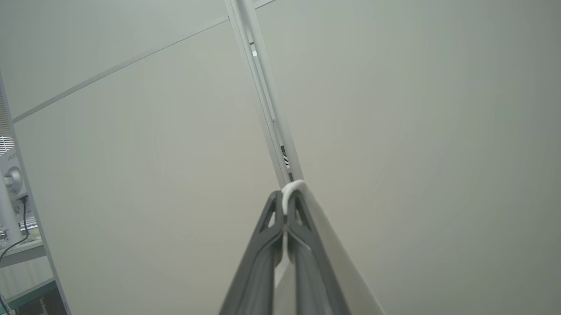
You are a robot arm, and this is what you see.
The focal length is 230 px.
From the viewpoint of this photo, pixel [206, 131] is 70 centimeters away.
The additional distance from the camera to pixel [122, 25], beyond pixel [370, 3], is 13 centimeters.
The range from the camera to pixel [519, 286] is 54 centimeters.
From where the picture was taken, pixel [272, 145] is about 67 centimeters away.
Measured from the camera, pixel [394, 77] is 60 centimeters away.
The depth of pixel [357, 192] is 63 centimeters.
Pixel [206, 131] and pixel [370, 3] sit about 58 centimeters from each other.
